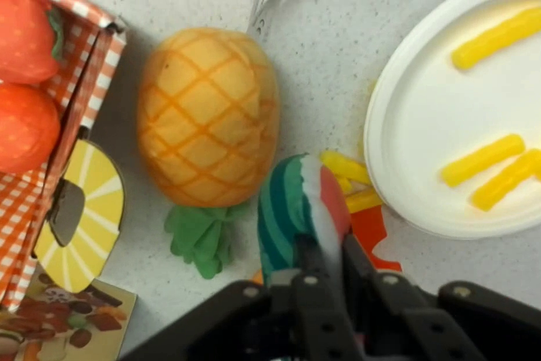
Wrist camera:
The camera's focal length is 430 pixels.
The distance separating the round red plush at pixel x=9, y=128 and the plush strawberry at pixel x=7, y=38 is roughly 47 millimetres.
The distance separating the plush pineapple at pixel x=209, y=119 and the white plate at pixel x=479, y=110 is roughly 183 millimetres.
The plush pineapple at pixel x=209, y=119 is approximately 74 millimetres in width.
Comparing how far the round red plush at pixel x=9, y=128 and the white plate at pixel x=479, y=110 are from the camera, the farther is the white plate.
